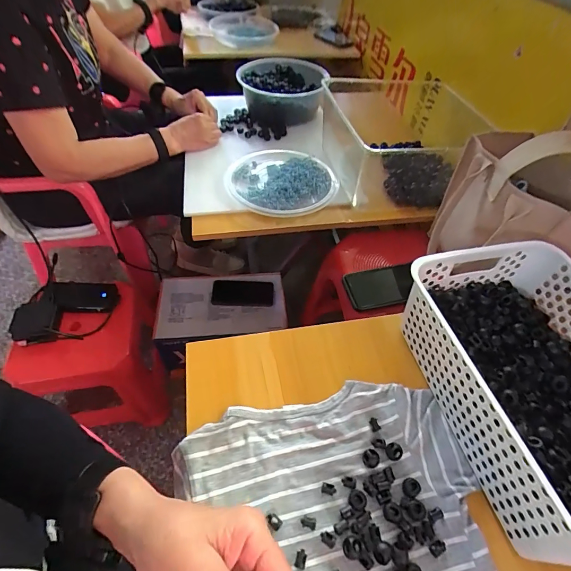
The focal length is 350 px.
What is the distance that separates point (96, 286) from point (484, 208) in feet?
2.686

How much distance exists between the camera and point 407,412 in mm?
402

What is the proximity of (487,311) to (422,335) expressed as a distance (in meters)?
0.103

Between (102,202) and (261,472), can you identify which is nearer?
(261,472)

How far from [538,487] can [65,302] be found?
0.894m

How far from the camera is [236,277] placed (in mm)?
1010

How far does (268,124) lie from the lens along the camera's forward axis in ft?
2.971

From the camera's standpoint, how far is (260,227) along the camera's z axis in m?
0.681

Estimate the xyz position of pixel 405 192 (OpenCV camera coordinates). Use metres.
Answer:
(0.251, -0.196, 0.735)

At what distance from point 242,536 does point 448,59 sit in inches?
60.13

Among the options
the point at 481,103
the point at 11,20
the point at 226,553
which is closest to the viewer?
the point at 226,553

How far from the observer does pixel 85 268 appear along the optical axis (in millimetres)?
1272

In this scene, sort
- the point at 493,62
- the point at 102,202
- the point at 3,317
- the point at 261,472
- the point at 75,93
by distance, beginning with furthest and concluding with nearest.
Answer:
the point at 493,62, the point at 3,317, the point at 102,202, the point at 75,93, the point at 261,472

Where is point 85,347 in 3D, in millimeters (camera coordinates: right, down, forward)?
(-455, 142, 794)

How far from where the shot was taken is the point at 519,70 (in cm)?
131.7

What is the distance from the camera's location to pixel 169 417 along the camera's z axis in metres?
0.948

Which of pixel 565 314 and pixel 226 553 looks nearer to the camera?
pixel 226 553

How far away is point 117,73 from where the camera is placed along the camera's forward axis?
955 mm

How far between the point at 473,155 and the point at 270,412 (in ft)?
1.668

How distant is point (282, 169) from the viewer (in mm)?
751

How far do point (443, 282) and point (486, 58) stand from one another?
4.154ft

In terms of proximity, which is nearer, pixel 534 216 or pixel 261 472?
pixel 261 472

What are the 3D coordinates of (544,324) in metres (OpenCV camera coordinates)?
(0.328, 0.049, 0.443)
